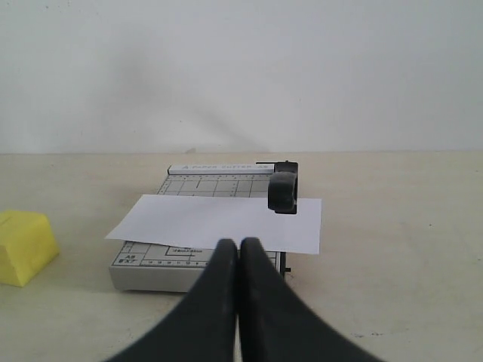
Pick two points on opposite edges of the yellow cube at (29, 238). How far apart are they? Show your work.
Real span ~ 7.9 cm
Endpoints: (29, 212), (29, 280)
Span in the image = 280 - 212 = 68 px
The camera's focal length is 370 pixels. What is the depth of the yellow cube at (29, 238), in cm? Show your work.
Distance from the camera = focal length * real span / span in the image = 370 * 7.9 / 68 = 43.0 cm
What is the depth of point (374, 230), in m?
0.47
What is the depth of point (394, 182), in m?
0.57
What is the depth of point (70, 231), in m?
0.53
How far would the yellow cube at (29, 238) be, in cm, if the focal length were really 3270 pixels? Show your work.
Distance from the camera = focal length * real span / span in the image = 3270 * 7.9 / 68 = 379.9 cm
